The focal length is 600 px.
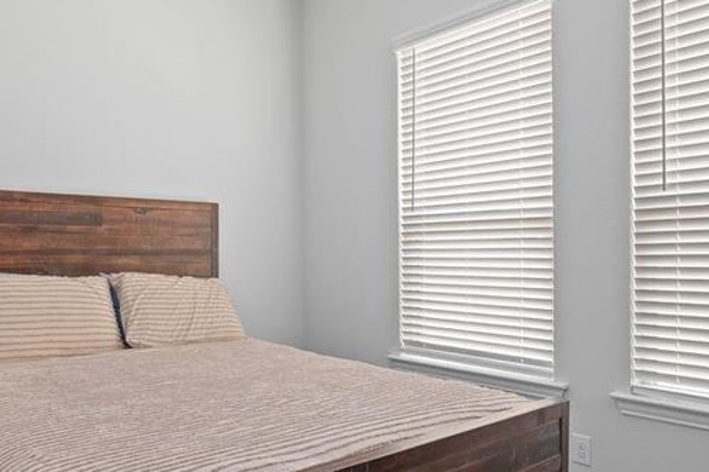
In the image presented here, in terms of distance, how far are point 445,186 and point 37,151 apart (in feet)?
6.49

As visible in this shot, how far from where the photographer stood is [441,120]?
313 centimetres

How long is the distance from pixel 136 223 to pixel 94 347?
0.82m

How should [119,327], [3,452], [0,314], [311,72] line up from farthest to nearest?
1. [311,72]
2. [119,327]
3. [0,314]
4. [3,452]

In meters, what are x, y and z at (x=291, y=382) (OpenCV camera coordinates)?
(-0.21, 0.47, 1.90)

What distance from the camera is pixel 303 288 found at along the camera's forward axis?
3834 mm

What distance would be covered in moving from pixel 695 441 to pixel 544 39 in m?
1.66

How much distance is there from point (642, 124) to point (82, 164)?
7.96ft

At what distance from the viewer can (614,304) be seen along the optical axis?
2482 mm

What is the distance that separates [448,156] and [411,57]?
59 cm

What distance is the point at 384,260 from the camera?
3357 mm

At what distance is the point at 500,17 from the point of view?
2.89 metres

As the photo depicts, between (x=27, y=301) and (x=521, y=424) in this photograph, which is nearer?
(x=521, y=424)

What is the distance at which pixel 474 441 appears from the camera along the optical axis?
151 centimetres

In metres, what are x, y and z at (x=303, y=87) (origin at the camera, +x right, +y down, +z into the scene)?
(-0.35, -0.95, 3.90)

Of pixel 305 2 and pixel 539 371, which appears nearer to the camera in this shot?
pixel 539 371

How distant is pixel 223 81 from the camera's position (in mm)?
3469

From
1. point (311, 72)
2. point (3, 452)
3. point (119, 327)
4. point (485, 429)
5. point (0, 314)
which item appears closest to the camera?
point (3, 452)

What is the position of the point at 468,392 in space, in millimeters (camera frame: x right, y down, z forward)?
(326, 466, 1846)

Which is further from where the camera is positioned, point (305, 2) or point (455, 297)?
point (305, 2)

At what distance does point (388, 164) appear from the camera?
336 cm

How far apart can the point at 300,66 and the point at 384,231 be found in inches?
51.1

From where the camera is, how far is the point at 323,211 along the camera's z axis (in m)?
3.73
